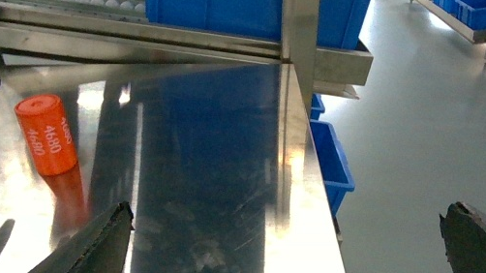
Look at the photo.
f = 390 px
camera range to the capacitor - 42.4 cm
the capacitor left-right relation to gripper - Left
